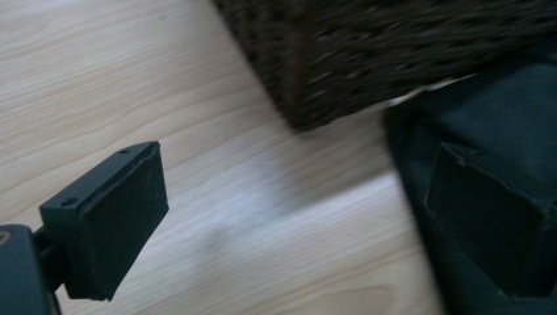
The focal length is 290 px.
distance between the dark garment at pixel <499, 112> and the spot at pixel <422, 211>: 0.06m.
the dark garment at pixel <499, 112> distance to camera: 0.13m.
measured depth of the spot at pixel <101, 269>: 0.06m.
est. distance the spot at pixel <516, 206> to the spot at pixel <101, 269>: 0.09m.
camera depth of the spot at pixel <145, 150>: 0.08m.
